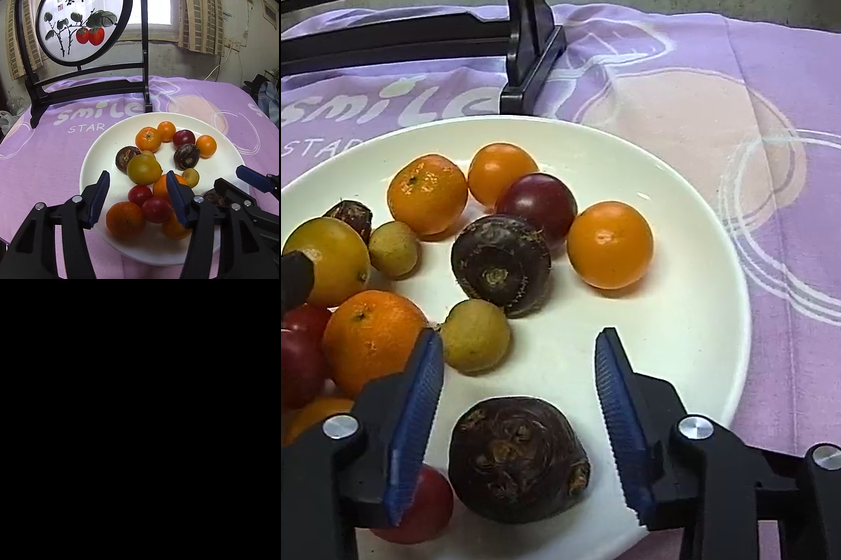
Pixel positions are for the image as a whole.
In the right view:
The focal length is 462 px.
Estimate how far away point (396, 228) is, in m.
0.219
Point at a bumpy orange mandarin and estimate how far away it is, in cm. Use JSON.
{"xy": [429, 194], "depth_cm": 22.7}
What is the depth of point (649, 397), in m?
0.088
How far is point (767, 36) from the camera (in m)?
0.356
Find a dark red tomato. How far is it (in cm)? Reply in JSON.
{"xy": [537, 205], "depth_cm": 20.4}
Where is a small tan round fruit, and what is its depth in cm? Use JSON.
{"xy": [475, 336], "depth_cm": 17.0}
